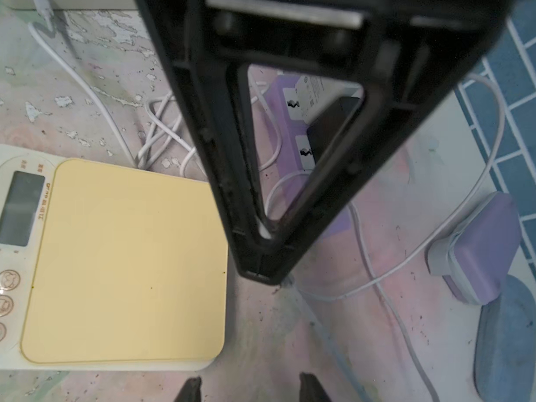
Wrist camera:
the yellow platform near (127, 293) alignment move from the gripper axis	3.2 inches left, 1.7 inches down.
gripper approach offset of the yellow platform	3.8 inches.
